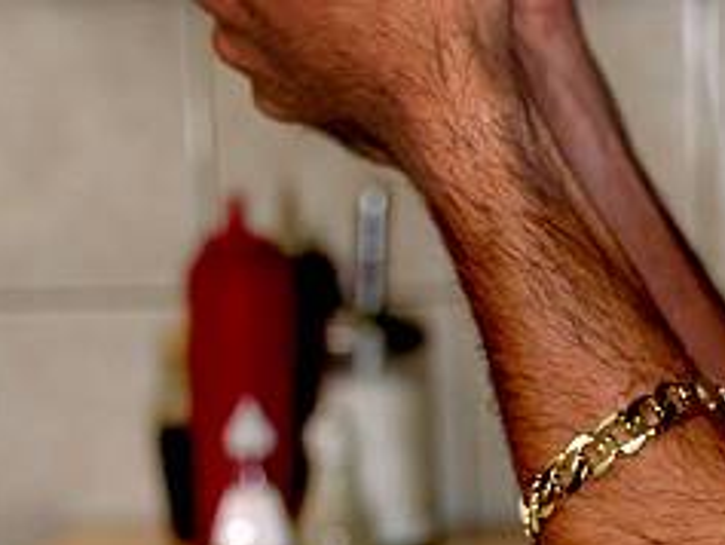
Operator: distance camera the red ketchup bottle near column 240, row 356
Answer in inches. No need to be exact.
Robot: Approximately 70 inches.
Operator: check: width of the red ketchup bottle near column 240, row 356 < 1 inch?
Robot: no
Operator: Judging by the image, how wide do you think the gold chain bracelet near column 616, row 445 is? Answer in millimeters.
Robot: That'd be about 13 millimeters.
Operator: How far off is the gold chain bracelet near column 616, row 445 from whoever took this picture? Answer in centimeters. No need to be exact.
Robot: The gold chain bracelet near column 616, row 445 sits about 114 centimeters away.
